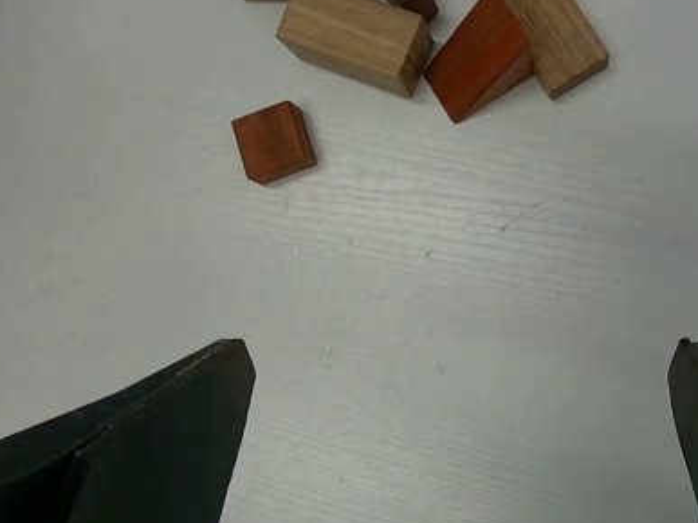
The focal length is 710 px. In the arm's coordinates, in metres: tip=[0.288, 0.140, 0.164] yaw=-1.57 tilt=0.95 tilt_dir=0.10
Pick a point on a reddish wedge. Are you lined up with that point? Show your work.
Reddish wedge: pixel (480, 60)
Where the gripper would land if it went straight down: (511, 336)
Offset right in the image ≈ -0.010 m
Offset up in the image ≈ 0.116 m
Image right, in the arm's axes = (cos(yaw), sin(yaw)) = (cos(-1.57), sin(-1.57)) = (0.001, -1.000)
Image up, in the arm's axes = (-sin(yaw), cos(yaw)) = (1.000, 0.001)
Move = offset right × image right + offset up × image up = -0.010 × (0.001, -1.000) + 0.116 × (1.000, 0.001) = (0.116, 0.010) m
Goal = tip + move = (0.288, 0.140) + (0.116, 0.010) = (0.404, 0.150) m
Distance to move = √(0.116² + 0.010²) = 0.116 m
Lined up (within 0.02 m)? 0.116 ≥ 0.02, so no
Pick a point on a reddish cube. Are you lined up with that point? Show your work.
Reddish cube: pixel (273, 143)
Where the gripper would land if it went straight down: (511, 336)
Offset right in the image ≈ -0.105 m
Offset up in the image ≈ 0.086 m
Image right, in the arm's axes = (cos(yaw), sin(yaw)) = (cos(-1.57), sin(-1.57)) = (0.001, -1.000)
Image up, in the arm's axes = (-sin(yaw), cos(yaw)) = (1.000, 0.001)
Move = offset right × image right + offset up × image up = -0.105 × (0.001, -1.000) + 0.086 × (1.000, 0.001) = (0.086, 0.105) m
Goal = tip + move = (0.288, 0.140) + (0.086, 0.105) = (0.374, 0.245) m
Distance to move = √(0.086² + 0.105²) = 0.136 m
Lined up (within 0.02 m)? 0.136 ≥ 0.02, so no
